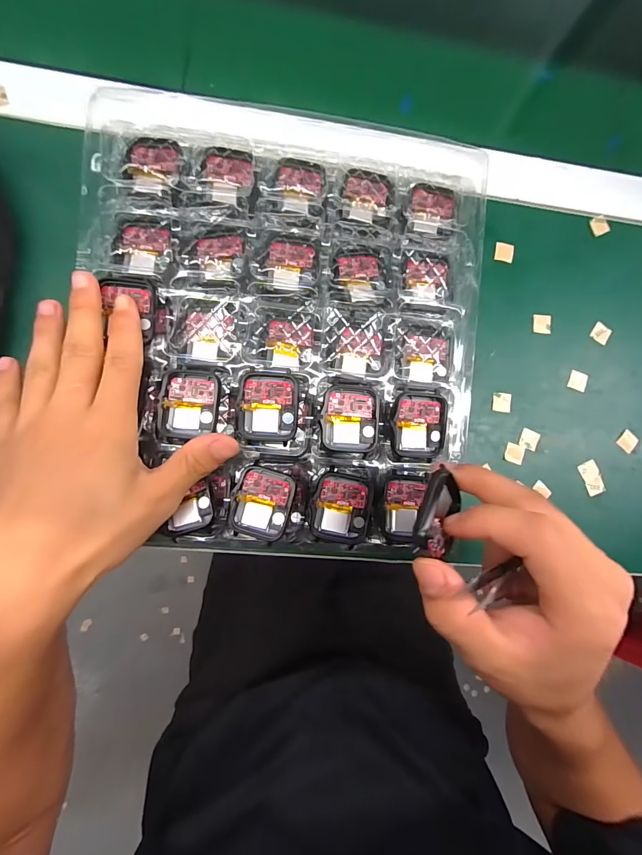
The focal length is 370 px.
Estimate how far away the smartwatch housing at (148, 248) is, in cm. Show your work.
Opposite edges: (113, 245), (177, 245)
Physical span ≈ 4.3 cm
Span in pixels = 177 − 113 = 64 px
Distance = focal length × physical span ÷ span in pixels = 370 × 4.3 ÷ 64 = 24.9 cm
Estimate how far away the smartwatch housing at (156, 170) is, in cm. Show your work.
Opposite edges: (161, 139), (161, 202)
Physical span ≈ 4.2 cm
Span in pixels = 202 − 139 = 63 px
Distance = focal length × physical span ÷ span in pixels = 370 × 4.2 ÷ 63 = 24.7 cm
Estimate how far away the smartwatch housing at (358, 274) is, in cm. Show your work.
Opposite edges: (332, 277), (384, 277)
Physical span ≈ 3.7 cm
Span in pixels = 384 − 332 = 52 px
Distance = focal length × physical span ÷ span in pixels = 370 × 3.7 ÷ 52 = 26.3 cm
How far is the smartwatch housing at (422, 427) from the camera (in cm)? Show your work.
Opposite edges: (418, 393), (418, 459)
Physical span ≈ 4.4 cm
Span in pixels = 459 − 393 = 66 px
Distance = focal length × physical span ÷ span in pixels = 370 × 4.4 ÷ 66 = 24.7 cm
